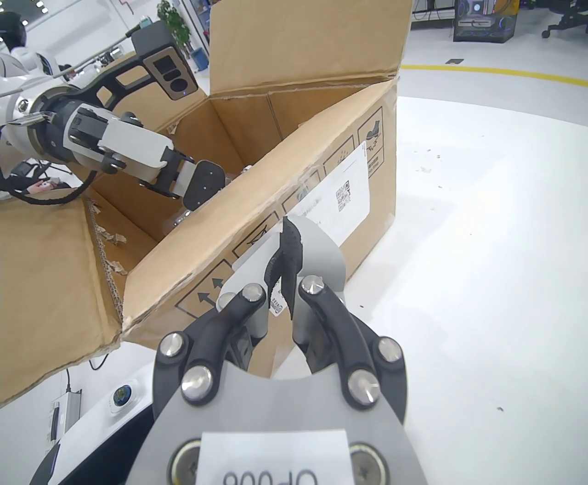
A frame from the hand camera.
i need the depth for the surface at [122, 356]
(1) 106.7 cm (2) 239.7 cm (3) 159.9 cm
1
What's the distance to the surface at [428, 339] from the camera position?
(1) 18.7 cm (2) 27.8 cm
1
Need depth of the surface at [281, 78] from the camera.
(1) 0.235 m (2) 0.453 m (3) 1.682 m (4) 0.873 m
1
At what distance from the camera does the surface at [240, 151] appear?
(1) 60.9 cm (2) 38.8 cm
2
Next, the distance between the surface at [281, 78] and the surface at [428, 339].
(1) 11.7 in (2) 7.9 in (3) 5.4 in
1
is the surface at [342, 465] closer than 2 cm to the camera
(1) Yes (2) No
2
